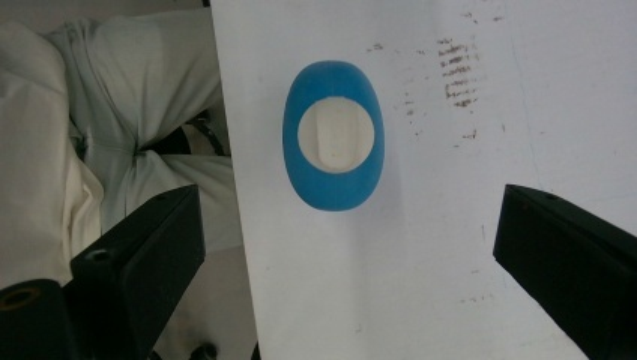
Of the surface at 541,59 and the bottle at 335,144, the one in front from the camera's view is the bottle at 335,144.
The depth of the surface at 502,293 is 323 mm.
The camera is separated from the surface at 376,170 by 167 mm.
Of the surface at 205,318 and the surface at 449,245, the more distant from the viewpoint is the surface at 205,318.
The camera is separated from the surface at 382,174 by 328 mm.
From the viewpoint of this photo, the surface at 160,263 is 72 mm away.
